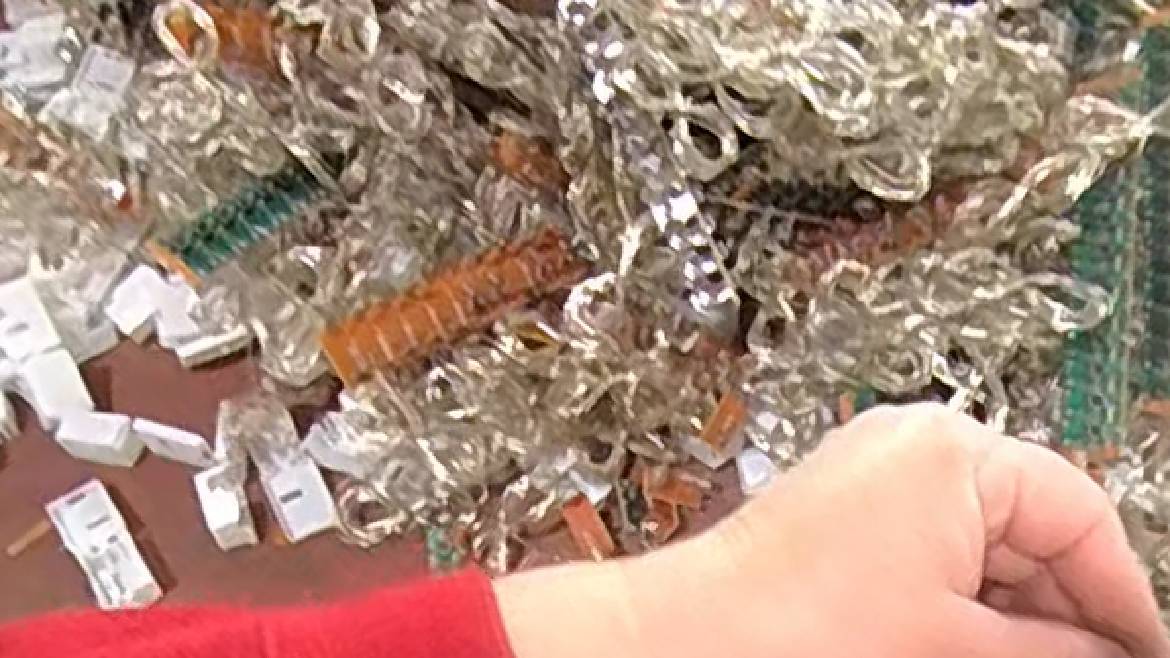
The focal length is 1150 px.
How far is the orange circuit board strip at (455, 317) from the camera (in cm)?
41.2
